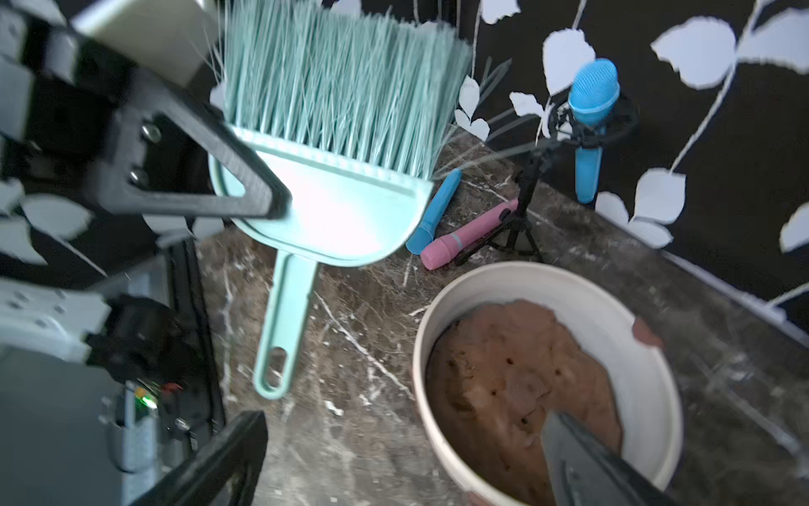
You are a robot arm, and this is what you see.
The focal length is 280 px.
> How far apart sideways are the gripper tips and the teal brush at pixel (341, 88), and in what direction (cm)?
About 3.0cm left, I think.
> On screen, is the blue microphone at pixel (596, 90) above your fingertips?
Yes.
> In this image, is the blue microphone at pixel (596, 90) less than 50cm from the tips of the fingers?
Yes
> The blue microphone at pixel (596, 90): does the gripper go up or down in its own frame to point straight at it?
Move up.
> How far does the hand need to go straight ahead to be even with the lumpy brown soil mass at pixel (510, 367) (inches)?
6.1in ahead.
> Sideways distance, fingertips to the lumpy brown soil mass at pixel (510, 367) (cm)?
11.1cm right, approximately.
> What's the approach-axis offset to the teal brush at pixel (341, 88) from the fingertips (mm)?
About 92mm.
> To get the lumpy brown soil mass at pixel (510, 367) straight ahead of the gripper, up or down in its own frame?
The gripper should go down.
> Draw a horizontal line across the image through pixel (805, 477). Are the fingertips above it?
Yes.
